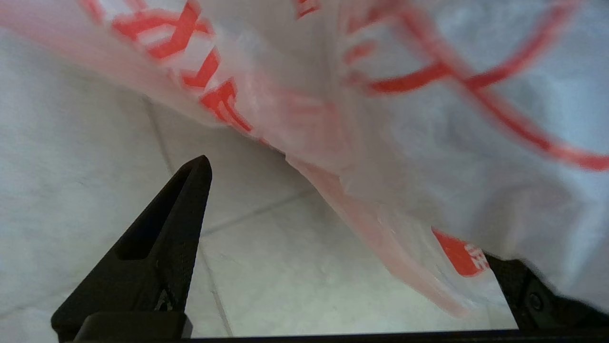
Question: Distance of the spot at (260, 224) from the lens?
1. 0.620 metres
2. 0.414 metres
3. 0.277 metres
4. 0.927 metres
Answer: 3

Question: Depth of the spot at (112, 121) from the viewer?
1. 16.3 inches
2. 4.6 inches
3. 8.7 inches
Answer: 3

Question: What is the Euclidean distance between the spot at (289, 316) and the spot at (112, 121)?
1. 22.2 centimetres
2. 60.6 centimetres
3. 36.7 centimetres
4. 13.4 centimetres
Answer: 1

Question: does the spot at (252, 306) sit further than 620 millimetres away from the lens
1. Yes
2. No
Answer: 2

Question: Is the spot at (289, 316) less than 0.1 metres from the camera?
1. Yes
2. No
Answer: 2

